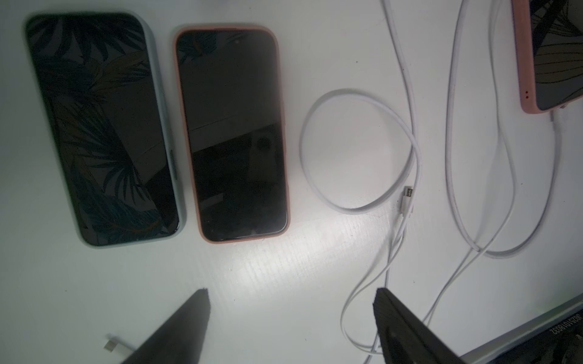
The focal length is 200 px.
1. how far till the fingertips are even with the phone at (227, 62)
10.4 centimetres
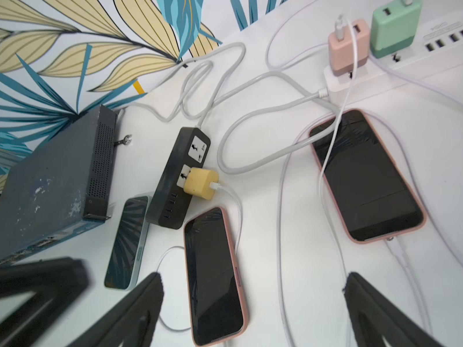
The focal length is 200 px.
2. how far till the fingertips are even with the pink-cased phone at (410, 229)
8.5 centimetres
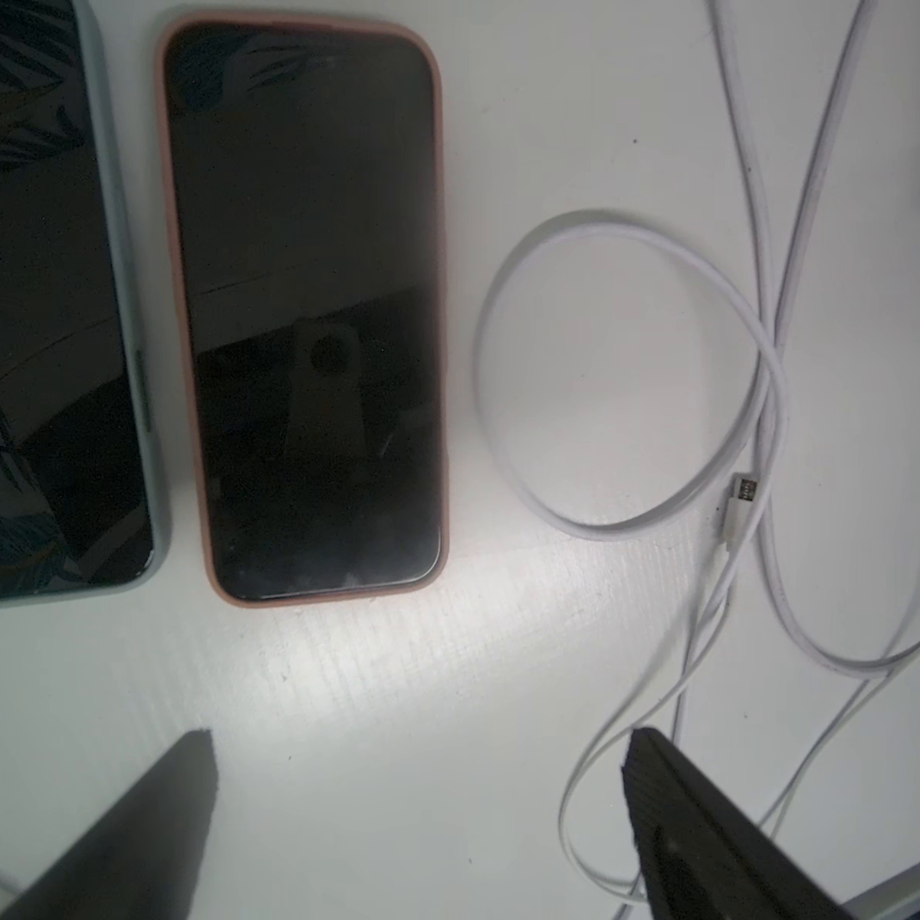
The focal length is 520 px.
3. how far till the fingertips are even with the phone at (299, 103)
9.8 centimetres
